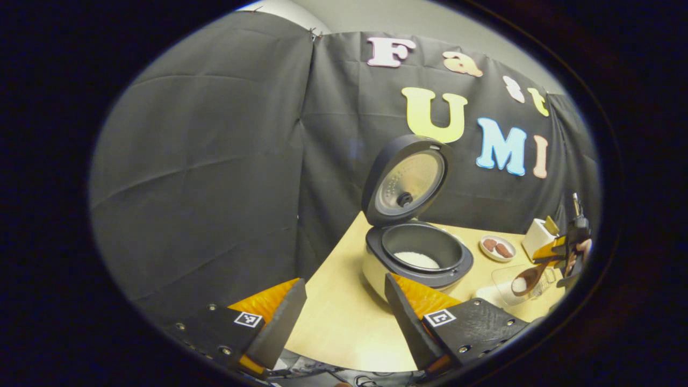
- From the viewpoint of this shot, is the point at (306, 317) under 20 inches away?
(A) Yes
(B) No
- (A) Yes
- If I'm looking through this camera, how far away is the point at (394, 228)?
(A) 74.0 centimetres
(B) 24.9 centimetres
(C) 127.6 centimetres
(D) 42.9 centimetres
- (D) 42.9 centimetres
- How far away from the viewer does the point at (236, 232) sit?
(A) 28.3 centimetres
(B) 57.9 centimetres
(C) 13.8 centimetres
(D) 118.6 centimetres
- (B) 57.9 centimetres
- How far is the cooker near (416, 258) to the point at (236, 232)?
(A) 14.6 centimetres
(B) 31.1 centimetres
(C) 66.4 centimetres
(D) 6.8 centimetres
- (C) 66.4 centimetres
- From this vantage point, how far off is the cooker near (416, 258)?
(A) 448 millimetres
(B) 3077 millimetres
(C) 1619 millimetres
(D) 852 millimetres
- (A) 448 millimetres
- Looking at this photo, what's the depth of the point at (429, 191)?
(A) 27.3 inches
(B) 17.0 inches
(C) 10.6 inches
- (B) 17.0 inches
